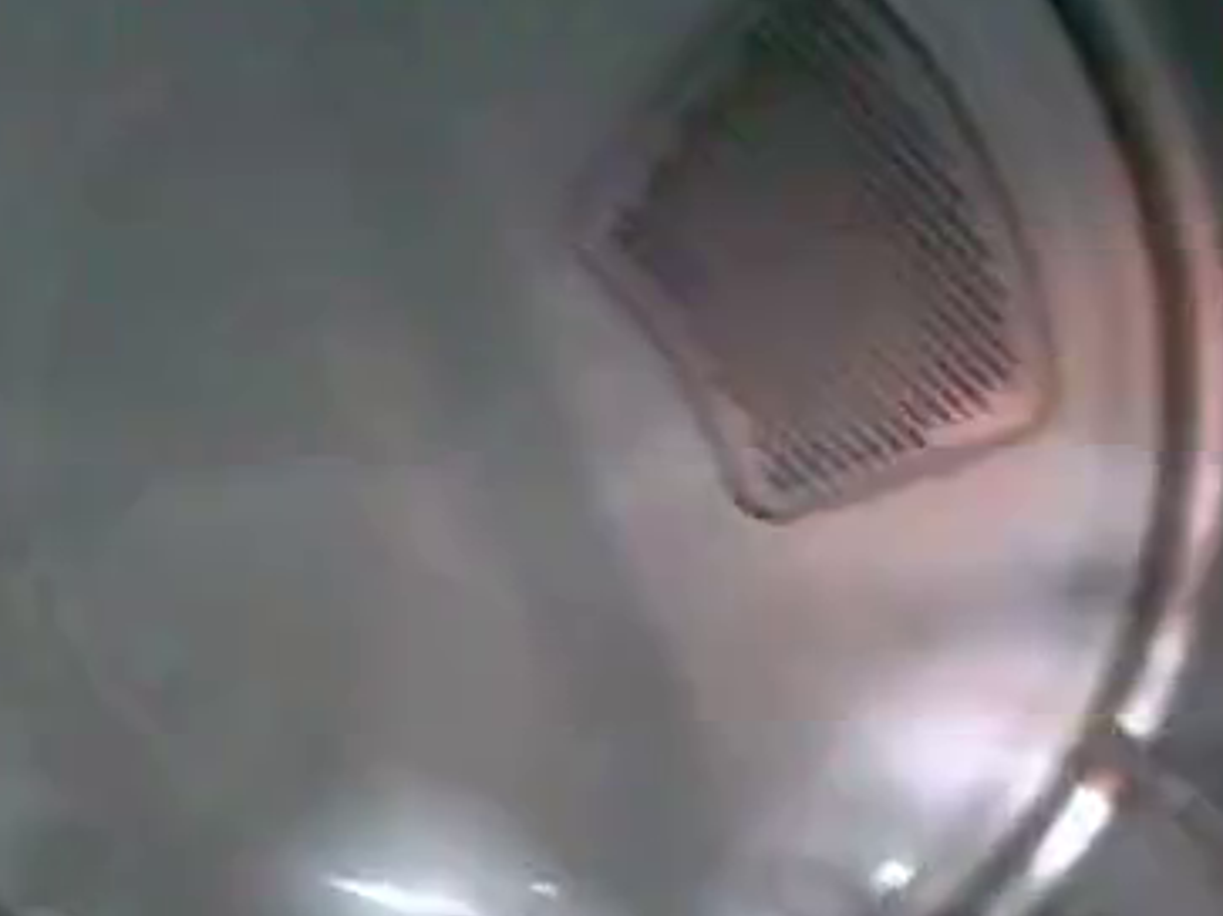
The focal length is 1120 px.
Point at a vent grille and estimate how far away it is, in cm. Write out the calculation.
Location: (827, 267)
Edge pixels: (703, 68), (950, 462)
Apparent span = sqrt((950 - 703)^2 + (462 - 68)^2) = 465 px
Physical span: about 20.1 cm
Depth = focal length * physical span / apparent span = 1120 * 20.1 / 465 = 48.4 cm
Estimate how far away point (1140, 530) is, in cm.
52.3
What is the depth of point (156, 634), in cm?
49.6
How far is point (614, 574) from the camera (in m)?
0.52
